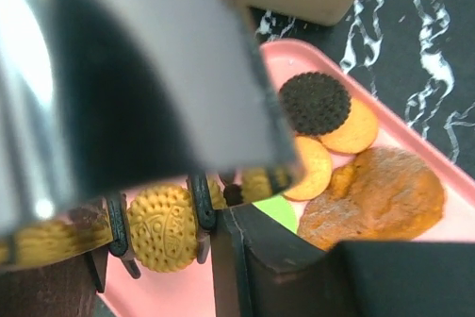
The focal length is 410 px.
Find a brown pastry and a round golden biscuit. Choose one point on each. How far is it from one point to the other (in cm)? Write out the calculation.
Brown pastry: pixel (380, 202), depth ≈ 24.8 cm
Round golden biscuit: pixel (352, 138), depth ≈ 27.2 cm
Offset in the image plane ≈ 4.0 cm
Depth offset = 27.2 − 24.8 = 2.4 cm
Total distance = √(offset in the image plane² + depth offset²) = √(4.0² + 2.4²) = 4.7 cm
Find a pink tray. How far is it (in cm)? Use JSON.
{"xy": [160, 304], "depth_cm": 26.1}
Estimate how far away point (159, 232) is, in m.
0.122
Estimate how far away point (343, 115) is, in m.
0.272
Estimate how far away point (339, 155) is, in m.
0.276
